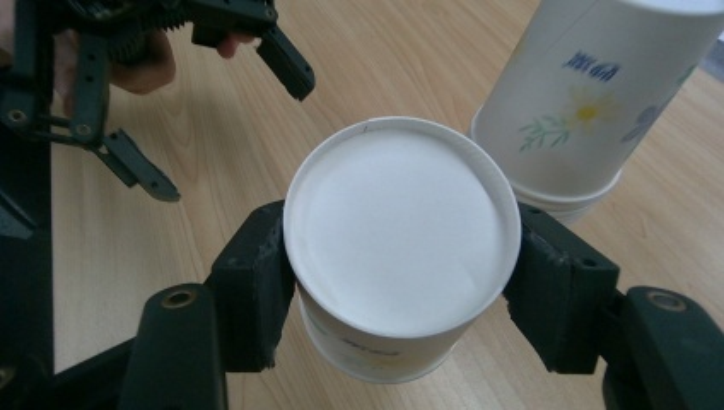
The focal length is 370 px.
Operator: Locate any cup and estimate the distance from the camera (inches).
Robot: (402, 231), 3.3 inches
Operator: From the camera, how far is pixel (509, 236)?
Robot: 3.3 inches
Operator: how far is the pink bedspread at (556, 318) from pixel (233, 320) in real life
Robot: I'd need a view that shows the pink bedspread, and this one doesn't.
